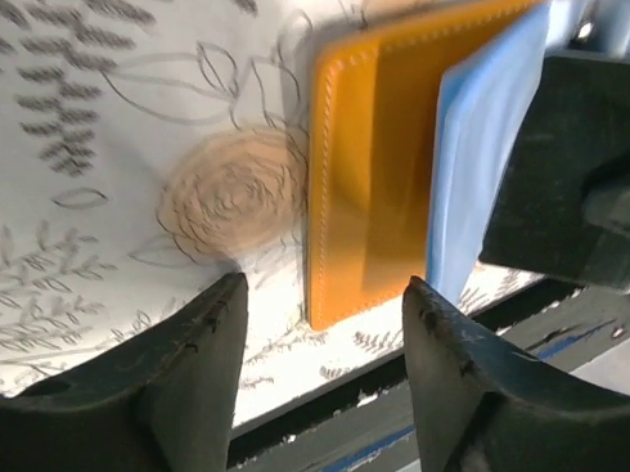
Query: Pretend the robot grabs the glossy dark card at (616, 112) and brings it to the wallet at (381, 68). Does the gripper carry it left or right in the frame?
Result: left
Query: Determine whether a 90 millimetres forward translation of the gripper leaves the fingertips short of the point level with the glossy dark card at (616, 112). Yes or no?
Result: no
